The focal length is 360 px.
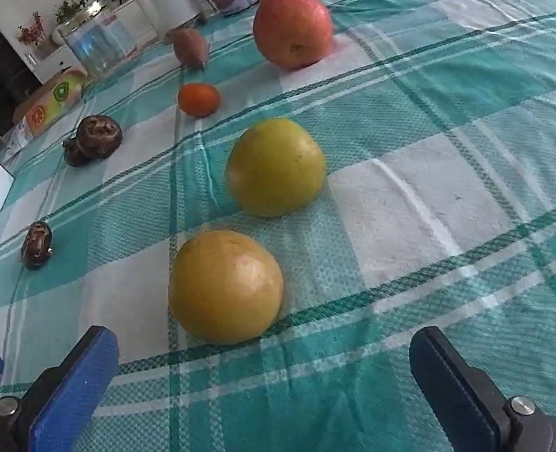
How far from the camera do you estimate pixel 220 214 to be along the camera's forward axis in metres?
0.211

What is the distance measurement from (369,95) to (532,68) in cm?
13.0

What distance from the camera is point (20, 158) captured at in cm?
46.4

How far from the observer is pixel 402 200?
17.1cm

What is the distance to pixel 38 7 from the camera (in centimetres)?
205.1

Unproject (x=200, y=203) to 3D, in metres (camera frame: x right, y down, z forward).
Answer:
(-0.049, -0.014, 0.224)

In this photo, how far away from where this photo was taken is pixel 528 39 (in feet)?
0.693

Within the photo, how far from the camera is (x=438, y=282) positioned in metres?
0.140

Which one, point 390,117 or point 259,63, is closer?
point 390,117

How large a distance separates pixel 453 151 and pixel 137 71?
1.468 feet

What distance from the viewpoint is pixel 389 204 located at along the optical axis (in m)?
0.173

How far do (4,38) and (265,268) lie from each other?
11.085 ft

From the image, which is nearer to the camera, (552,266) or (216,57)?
(552,266)

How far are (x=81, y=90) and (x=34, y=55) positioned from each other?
285.5 centimetres

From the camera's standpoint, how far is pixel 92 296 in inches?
8.27

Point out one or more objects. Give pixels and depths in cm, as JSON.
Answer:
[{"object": "tangerine", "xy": [199, 99], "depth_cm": 27.4}, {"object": "red fruit", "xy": [293, 28], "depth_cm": 24.5}, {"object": "teal checked tablecloth", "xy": [461, 188], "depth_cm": 16.3}, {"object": "yellow fruit", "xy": [225, 287], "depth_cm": 13.3}]

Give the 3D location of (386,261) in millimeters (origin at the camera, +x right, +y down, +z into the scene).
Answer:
(49, 16, 155)

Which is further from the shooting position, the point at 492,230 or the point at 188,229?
the point at 188,229
